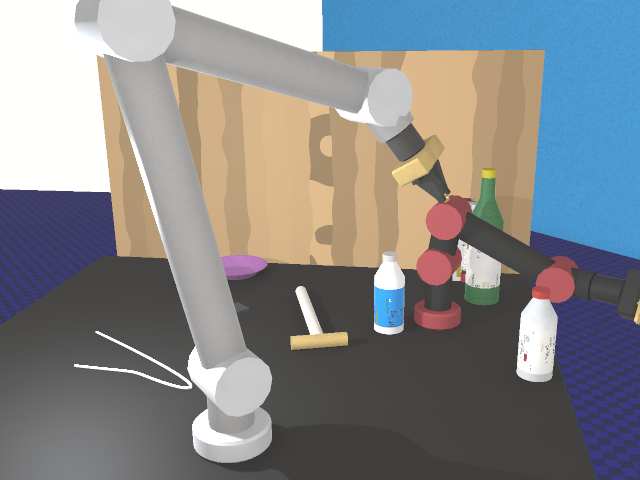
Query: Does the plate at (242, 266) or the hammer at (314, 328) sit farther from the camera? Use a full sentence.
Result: In terms of distance to the camera, between the plate at (242, 266) and the hammer at (314, 328) the larger belongs to the plate.
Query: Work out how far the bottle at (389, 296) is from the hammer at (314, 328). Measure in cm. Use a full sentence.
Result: The segment joining the bottle at (389, 296) and the hammer at (314, 328) has a length of 16 cm.
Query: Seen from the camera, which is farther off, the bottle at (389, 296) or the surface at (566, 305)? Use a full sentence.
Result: Between the bottle at (389, 296) and the surface at (566, 305), the more distant from the lens is the surface at (566, 305).
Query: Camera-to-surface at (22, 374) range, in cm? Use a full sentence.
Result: Judging by eye, the surface at (22, 374) is 127 cm from the camera.
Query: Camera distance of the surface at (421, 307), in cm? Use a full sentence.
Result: In camera coordinates, the surface at (421, 307) has a depth of 145 cm.
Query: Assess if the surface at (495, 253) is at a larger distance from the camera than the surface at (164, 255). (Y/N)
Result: N
